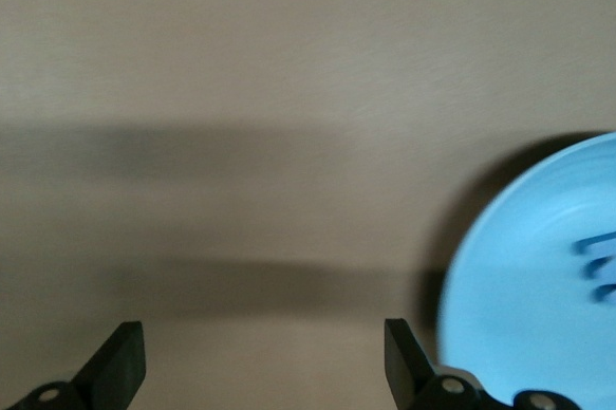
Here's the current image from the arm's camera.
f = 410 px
[request] Along the gripper's pointing direction, how far is the fingertip plane from the blue plate at pixel (528,292)? (Unit: inches)
[reply] around 2.3 inches
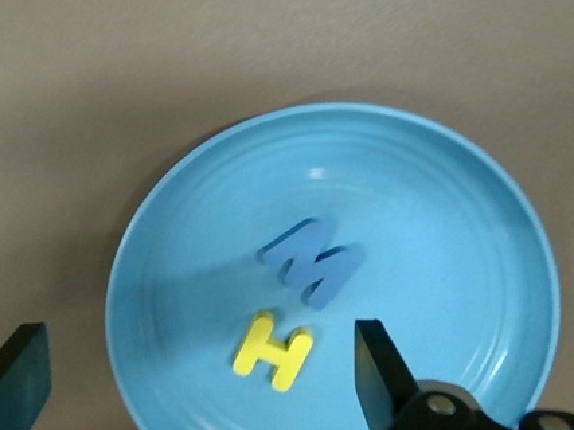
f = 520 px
[request] Along the gripper's pointing direction, how far is the fingertip plane from the blue plate at pixel (448,219)? (Unit: inches)
[reply] around 2.9 inches
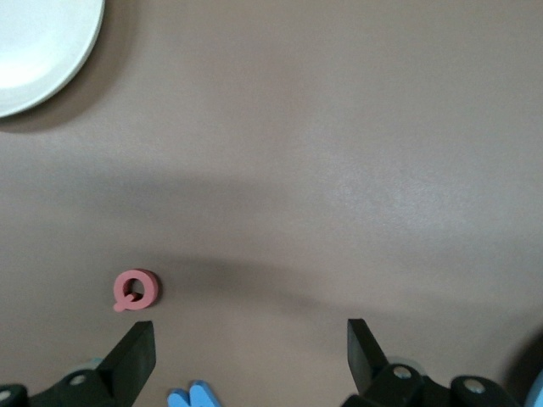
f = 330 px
[request] Along the gripper's pointing direction, how far is the fingertip plane from the cream-white plate at pixel (35,41)? (Unit: inches)
[reply] around 4.5 inches
